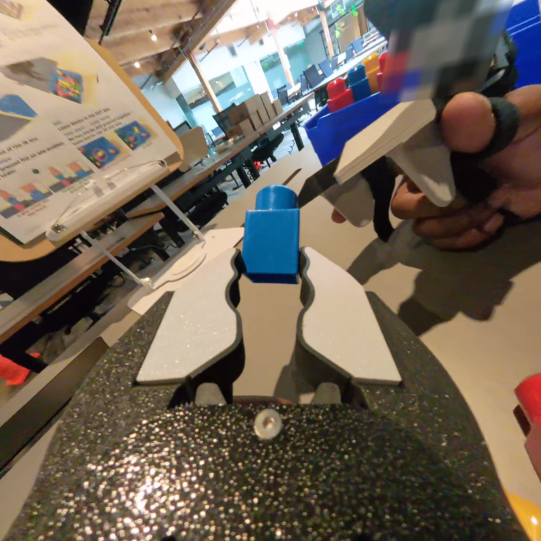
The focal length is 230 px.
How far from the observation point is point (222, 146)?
7.511 ft

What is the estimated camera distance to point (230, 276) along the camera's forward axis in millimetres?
102

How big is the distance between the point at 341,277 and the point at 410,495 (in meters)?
0.07

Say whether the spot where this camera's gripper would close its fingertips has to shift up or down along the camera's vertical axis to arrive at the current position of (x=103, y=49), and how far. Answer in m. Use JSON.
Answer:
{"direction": "up", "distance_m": 0.361}

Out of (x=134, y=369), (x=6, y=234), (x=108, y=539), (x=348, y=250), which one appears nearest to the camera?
(x=108, y=539)

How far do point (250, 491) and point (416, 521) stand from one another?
28mm

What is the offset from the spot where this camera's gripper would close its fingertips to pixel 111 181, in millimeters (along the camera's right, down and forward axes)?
(-258, -135, 225)

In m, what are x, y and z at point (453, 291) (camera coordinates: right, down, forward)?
(0.136, 0.016, 0.169)

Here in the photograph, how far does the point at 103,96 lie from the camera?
36.9 cm

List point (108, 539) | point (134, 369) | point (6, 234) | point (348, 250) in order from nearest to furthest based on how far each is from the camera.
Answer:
1. point (108, 539)
2. point (134, 369)
3. point (348, 250)
4. point (6, 234)

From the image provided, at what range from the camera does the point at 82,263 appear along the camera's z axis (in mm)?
1468

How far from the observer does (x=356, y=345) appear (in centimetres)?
7.3

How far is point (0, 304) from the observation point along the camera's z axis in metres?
2.76

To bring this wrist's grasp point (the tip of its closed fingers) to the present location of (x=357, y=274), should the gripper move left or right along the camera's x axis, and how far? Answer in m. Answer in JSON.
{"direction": "right", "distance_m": 0.086}

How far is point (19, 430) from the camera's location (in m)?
0.28

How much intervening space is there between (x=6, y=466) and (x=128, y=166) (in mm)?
421

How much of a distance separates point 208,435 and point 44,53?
1.816 feet

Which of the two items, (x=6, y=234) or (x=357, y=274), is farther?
(x=6, y=234)

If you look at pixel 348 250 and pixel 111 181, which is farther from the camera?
pixel 111 181

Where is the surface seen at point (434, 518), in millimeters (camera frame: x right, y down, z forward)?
(28, 42, 39)

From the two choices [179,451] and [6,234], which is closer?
[179,451]

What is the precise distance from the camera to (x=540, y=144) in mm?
134

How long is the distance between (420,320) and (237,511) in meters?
0.17

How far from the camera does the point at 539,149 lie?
5.35 inches

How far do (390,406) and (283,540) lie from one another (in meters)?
0.04

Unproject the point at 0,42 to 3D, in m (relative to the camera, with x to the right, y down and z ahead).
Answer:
(-0.367, -0.310, 0.308)

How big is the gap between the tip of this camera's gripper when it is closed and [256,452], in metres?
0.11
